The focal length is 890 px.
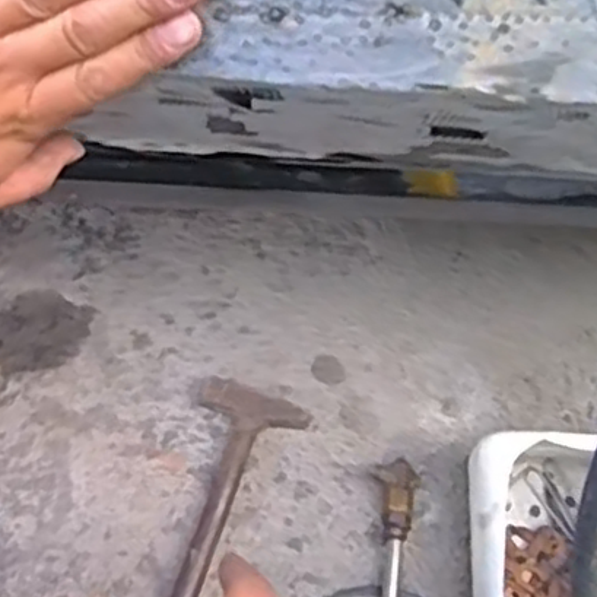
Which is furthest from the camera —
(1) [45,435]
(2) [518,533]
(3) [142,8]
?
(1) [45,435]

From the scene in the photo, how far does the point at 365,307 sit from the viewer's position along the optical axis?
83.7cm

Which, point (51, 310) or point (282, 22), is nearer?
point (282, 22)

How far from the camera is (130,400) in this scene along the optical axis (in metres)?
0.806

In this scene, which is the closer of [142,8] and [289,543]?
[142,8]

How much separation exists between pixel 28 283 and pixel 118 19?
1.781 ft

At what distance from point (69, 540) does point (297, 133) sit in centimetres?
45.9

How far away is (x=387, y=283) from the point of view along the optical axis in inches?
33.33

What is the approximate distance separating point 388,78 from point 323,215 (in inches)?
18.81

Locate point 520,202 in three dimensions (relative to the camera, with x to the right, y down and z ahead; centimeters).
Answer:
(13.2, -5.7, 52.7)

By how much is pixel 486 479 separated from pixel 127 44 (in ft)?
1.416

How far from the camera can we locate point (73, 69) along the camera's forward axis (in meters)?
0.384

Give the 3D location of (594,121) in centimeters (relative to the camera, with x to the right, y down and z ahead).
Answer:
(13.6, -8.1, 40.8)

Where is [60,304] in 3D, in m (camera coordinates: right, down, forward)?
(-0.221, 0.007, 0.856)

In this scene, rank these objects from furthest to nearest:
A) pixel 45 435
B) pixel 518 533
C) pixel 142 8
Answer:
pixel 45 435
pixel 518 533
pixel 142 8

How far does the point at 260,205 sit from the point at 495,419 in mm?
303

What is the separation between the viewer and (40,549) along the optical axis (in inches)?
29.57

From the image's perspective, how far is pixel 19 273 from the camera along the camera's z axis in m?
0.878

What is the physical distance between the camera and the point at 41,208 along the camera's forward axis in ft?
2.955

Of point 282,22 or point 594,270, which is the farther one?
point 594,270

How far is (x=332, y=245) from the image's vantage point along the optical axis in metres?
0.864

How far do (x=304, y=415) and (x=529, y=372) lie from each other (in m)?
0.208

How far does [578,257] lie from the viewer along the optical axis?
0.839 m
